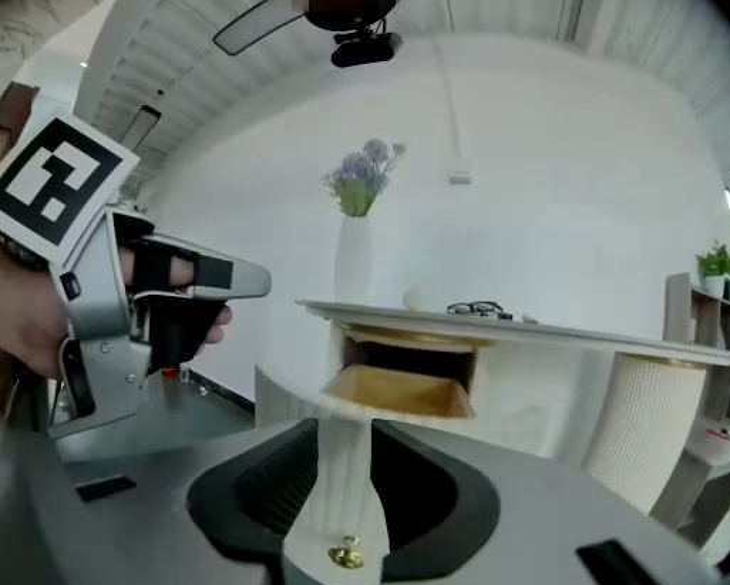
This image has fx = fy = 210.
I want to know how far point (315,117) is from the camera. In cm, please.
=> Maybe 113.4 centimetres.
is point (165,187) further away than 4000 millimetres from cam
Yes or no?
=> no
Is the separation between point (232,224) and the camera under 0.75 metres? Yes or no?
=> no
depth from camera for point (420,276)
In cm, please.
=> About 85.6 centimetres from the camera.
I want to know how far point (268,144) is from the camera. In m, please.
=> Close to 1.240 metres.
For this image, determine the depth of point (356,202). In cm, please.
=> 40.5 centimetres or so.
